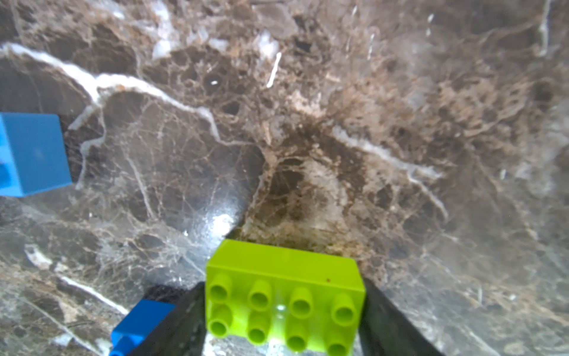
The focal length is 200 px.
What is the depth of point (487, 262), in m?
0.088
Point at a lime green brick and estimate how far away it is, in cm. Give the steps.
Position in the image: (283, 295)
Edge pixels: (206, 286), (361, 311)
Size in the image = √((361 − 206)² + (311 − 286)²) = 157 px
Physical size ≈ 6.1 cm
Distance = focal length × physical size / size in the image = 200 × 6.1 / 157 = 7.8 cm
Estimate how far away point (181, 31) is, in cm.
8.0
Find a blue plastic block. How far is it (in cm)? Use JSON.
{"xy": [149, 312], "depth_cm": 10.6}
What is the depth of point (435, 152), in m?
0.080
